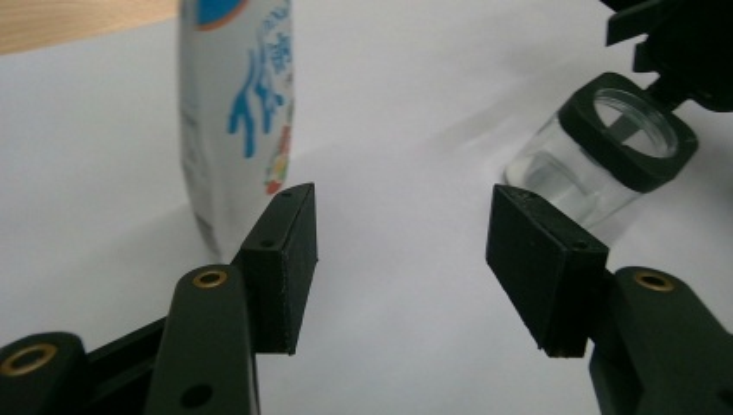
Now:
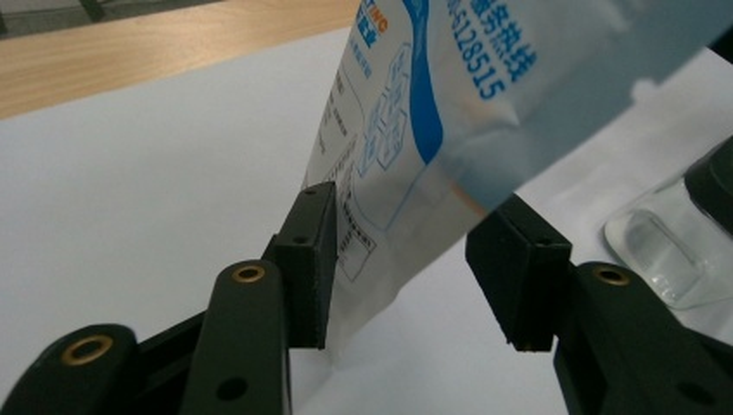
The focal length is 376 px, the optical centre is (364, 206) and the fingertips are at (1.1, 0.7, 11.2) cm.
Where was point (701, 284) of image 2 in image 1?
[595, 212]
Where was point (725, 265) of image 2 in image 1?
[612, 195]
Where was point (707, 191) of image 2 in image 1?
[579, 127]
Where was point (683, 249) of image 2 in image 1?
[579, 185]
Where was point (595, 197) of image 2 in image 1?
[498, 144]
